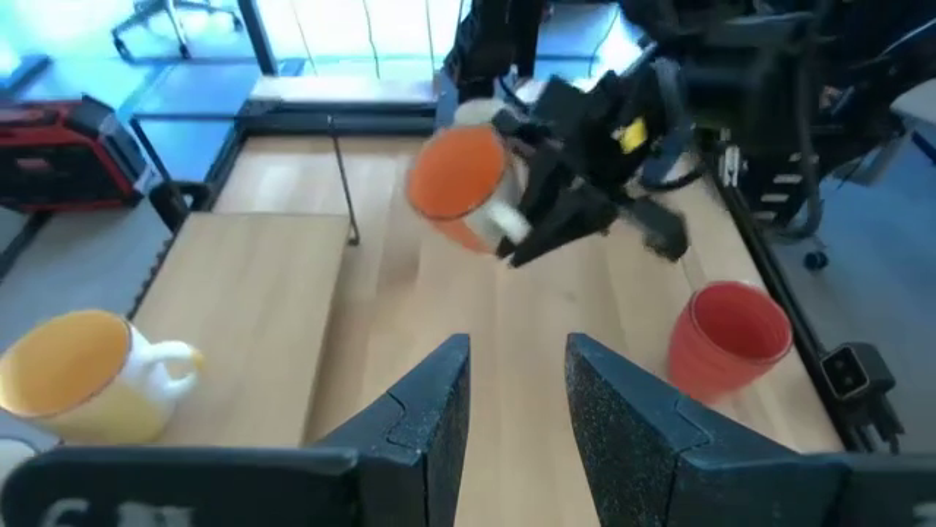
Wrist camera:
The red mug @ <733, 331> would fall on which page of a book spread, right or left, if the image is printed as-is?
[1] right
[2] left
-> 1
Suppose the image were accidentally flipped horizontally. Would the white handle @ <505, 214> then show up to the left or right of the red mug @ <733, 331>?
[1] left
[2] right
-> 2
